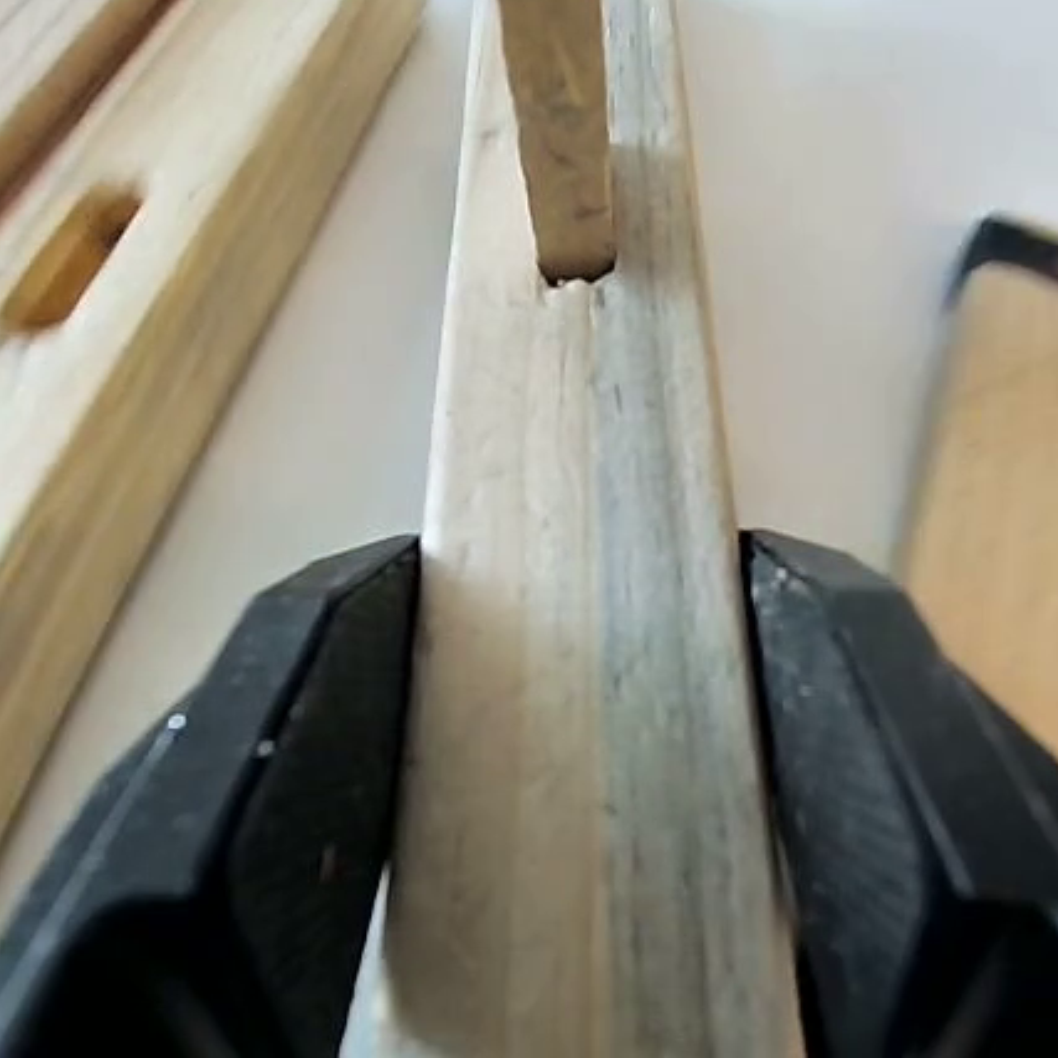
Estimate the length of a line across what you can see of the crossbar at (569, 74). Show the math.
Physical span ≈ 1.1 cm
Edge pixels: (510, 78), (606, 72)
Span in the image = √((606 − 510)² + (78 − 72)²) = 96 px
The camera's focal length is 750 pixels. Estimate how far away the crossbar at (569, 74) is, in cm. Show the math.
Depth = focal length × physical span ÷ span in the image = 750 × 1.1 ÷ 96 = 8.6 cm
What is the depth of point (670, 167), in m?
0.120
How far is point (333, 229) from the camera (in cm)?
15.2
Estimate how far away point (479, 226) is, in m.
0.118
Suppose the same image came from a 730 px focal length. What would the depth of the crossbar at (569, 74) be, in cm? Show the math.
Depth = focal length × physical span ÷ span in the image = 730 × 1.1 ÷ 96 = 8.4 cm
